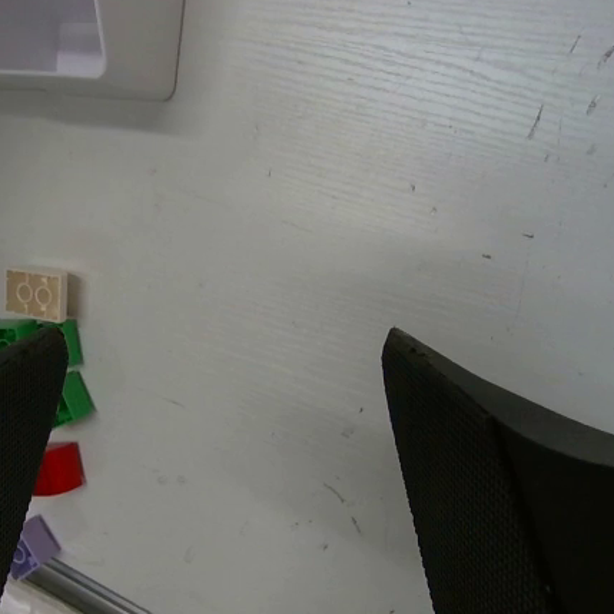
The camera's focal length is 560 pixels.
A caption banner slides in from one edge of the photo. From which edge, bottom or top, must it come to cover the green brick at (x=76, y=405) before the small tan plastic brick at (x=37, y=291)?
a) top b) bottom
b) bottom
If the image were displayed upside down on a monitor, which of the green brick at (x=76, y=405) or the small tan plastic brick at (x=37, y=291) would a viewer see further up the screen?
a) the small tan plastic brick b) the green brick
b) the green brick
